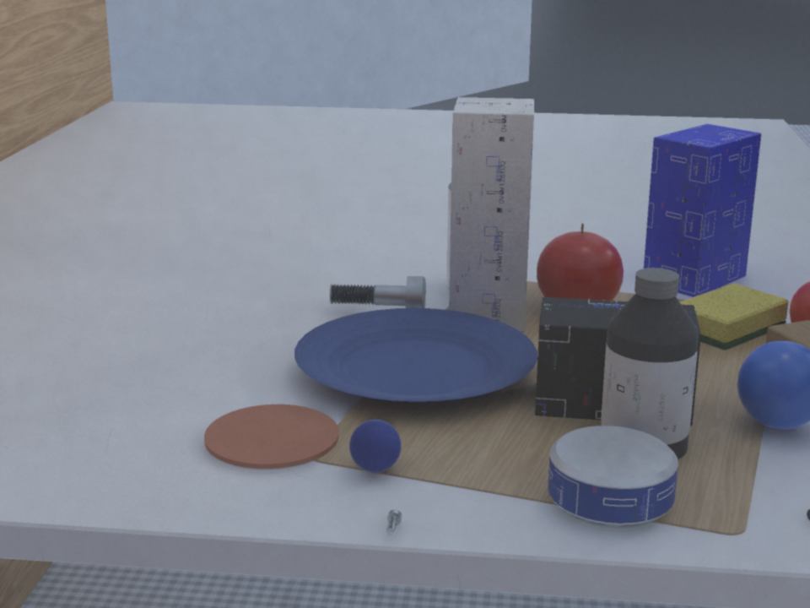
Is the box located at column 491, row 207 nearer to the point the photo was taken from than the ball located at column 375, row 446? Yes or no?
Answer:
No.
If you stretched a string from the box located at column 491, row 207 straight to the point at column 318, row 565, how long would it be? Answer in cm. A rough figure will do.
Answer:
~41 centimetres.
Which sits further from the lens, the point at column 713, row 202 or the bottle located at column 651, row 362?
Answer:
The point at column 713, row 202.
Length of the straight line joining the ball located at column 375, row 446 and the can located at column 612, row 475? Answer in cm. A rough figure will do.
Answer:
~16 centimetres.
Is the camera closer to the can located at column 612, row 475 than to the point at column 186, row 366? Yes or no?
Answer:
Yes.
